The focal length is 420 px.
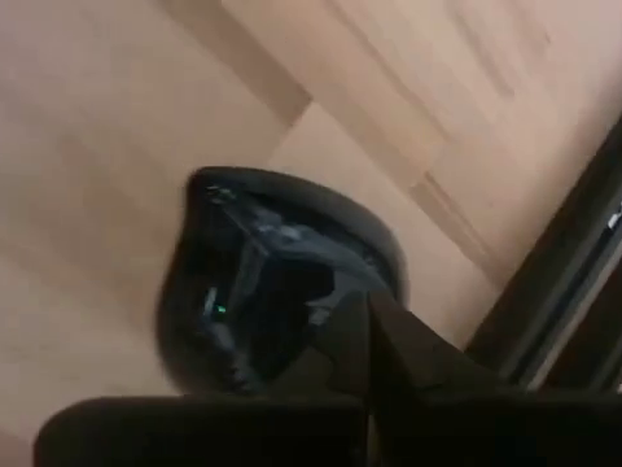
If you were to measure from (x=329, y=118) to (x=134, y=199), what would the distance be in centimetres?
6.7

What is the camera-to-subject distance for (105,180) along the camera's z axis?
12.1 centimetres

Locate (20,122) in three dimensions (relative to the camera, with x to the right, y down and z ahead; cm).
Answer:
(-7.6, -2.9, 11.2)

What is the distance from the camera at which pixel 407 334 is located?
0.08 m

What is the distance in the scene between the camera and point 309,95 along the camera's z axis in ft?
0.46

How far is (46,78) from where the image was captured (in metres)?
0.11

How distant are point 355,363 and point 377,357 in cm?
1.8

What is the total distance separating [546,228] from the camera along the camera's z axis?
7.38 inches

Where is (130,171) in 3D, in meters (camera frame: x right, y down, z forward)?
(-0.052, -0.018, 0.123)

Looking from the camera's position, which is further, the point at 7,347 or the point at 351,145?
the point at 351,145

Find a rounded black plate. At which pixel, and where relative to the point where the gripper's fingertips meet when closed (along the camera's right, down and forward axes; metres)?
(264, 286), offset (-0.029, -0.003, 0.029)

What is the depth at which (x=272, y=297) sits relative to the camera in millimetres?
139

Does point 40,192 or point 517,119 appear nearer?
point 40,192

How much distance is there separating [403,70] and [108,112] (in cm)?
9.8

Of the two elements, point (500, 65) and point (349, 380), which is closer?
point (349, 380)

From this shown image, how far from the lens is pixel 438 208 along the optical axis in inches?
6.51

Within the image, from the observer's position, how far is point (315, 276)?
143 mm
